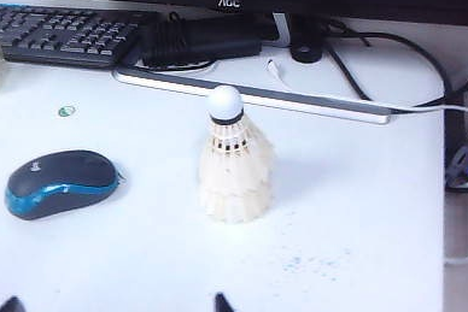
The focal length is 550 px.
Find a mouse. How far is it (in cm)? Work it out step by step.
Position in the image: (54, 183)
Opposite edges: (5, 196), (114, 167)
Apparent size = √((114 − 5)² + (196 − 167)²) = 113 px
Real size ≈ 9.6 cm
Distance = focal length × real size / apparent size = 550 × 9.6 / 113 = 46.7 cm
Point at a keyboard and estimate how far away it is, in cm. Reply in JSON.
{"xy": [74, 36], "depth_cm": 70.5}
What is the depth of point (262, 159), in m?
0.432
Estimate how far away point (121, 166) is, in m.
0.517
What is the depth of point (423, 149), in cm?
49.4
